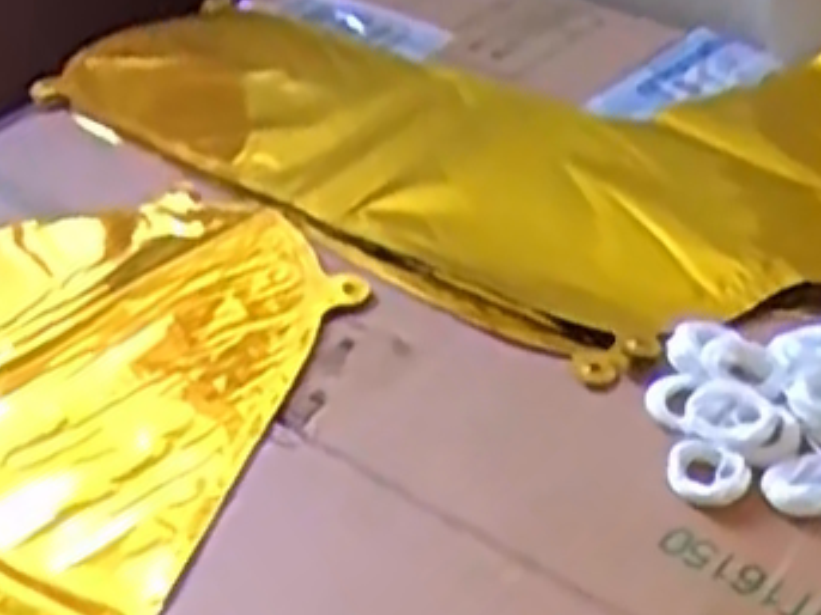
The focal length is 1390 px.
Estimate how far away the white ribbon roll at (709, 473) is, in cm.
44.6
